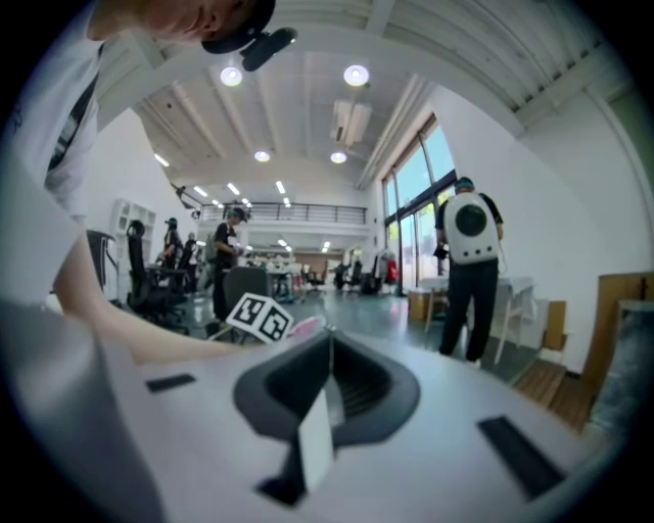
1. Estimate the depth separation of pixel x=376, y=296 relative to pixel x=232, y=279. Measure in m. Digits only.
3.38
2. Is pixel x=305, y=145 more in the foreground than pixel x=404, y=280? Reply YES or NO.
NO
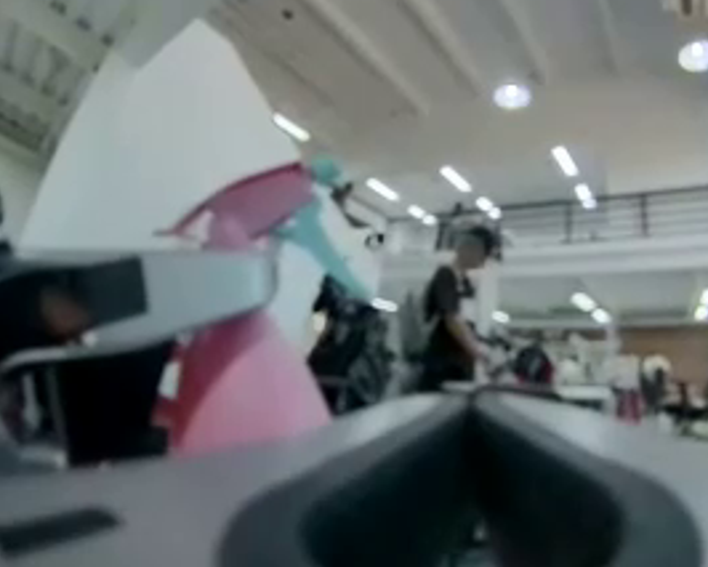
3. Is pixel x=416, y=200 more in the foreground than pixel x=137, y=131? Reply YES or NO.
NO
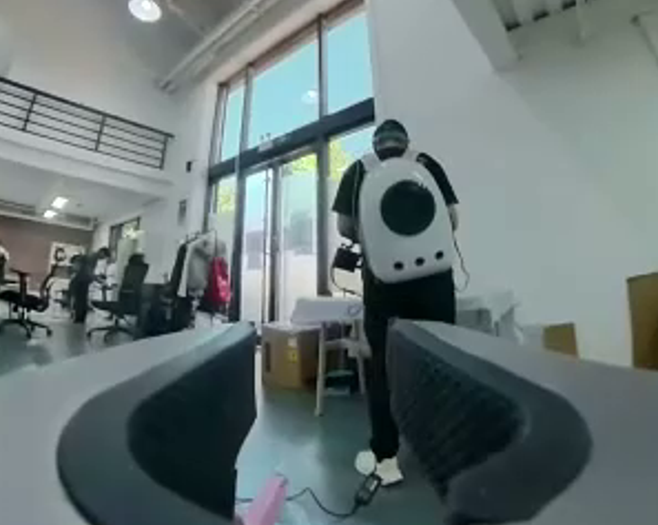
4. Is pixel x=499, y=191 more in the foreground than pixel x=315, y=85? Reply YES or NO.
YES
